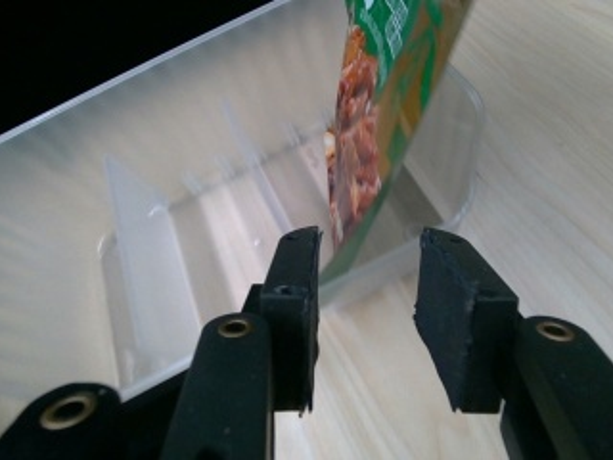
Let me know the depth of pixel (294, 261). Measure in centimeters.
9 centimeters.

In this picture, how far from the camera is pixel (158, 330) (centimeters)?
26 centimeters.

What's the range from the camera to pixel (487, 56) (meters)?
0.29 meters.

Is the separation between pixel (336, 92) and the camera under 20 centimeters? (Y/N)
N.

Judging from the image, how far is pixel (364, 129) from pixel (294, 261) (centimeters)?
10 centimeters.

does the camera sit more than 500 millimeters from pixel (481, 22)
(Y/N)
N.

